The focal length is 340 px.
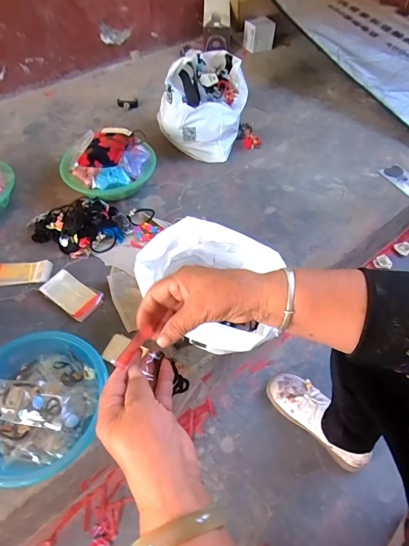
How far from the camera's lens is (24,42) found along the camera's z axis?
46.56 inches

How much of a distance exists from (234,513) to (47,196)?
868 millimetres

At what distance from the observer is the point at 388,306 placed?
1.037ft

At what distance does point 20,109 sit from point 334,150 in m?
1.064

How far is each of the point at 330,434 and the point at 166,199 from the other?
672 millimetres

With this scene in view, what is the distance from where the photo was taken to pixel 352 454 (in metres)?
0.661

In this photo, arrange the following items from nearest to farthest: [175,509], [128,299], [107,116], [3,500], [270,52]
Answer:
[175,509]
[3,500]
[128,299]
[107,116]
[270,52]

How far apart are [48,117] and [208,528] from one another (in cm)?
127.9

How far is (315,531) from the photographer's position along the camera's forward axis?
643mm

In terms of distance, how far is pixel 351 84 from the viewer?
1245 millimetres

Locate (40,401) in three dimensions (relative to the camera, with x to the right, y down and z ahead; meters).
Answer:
(-0.253, 0.198, 0.529)

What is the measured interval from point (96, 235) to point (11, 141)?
58.1 centimetres

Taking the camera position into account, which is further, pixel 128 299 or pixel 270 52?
pixel 270 52

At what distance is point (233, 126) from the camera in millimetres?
1019

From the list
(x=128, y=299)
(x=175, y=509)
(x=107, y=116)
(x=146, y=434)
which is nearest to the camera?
(x=175, y=509)

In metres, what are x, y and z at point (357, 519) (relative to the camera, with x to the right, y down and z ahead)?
(0.296, 0.476, 0.661)

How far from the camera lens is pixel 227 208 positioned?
2.934ft

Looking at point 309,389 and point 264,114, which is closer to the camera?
point 309,389

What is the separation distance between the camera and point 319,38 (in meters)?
1.263

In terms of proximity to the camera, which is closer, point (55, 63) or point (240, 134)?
point (240, 134)

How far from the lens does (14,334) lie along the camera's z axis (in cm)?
68.7

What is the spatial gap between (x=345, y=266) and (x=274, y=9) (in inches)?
48.93

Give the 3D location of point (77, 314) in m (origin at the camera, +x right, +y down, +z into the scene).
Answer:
(-0.255, 0.083, 0.685)
